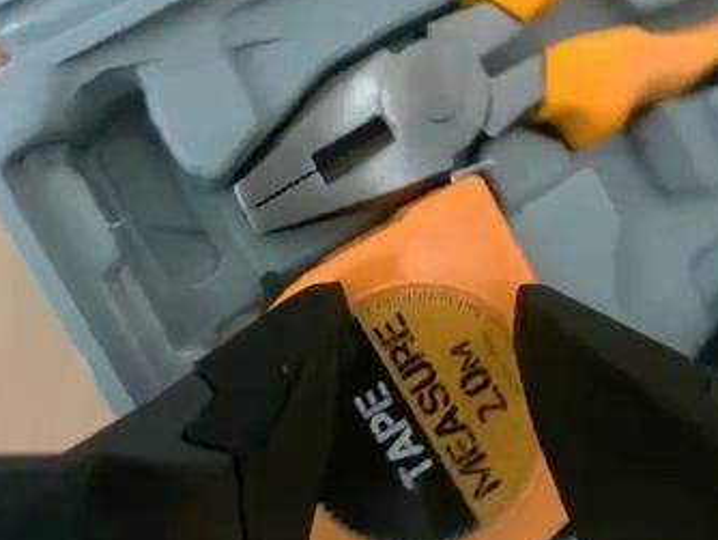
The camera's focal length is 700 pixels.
Q1. Cropping away the half of the image without the orange-handled pliers at (596,78), which half would be kept, right or left?
A1. right

Q2. Sweeping across the picture rightward, which of the orange tape measure at (433,384) or the orange-handled pliers at (596,78) gets touched first?
A2. the orange tape measure

